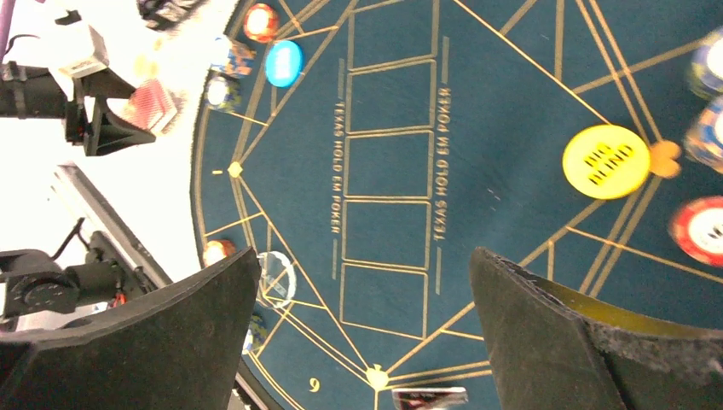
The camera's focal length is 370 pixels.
Input: how far sideways is the yellow Big Blind button at (606, 157) from the tool tip
No need to be exact.
Output: 169mm right
Input: What about the blue chip at (285, 60), within 200mm of the jaw tips?
Output: no
Input: How far forward, along the gripper's axis, is the yellow Big Blind button at (606, 157) from the tips of the jaws? No need to be exact.
Output: 109mm
Input: In gripper-forward terms, how far away is the red chip at (696, 224) from the tips? No need to be exact.
Output: 54mm
Input: left or right of the gripper, the red chip at (696, 224)?
Output: right
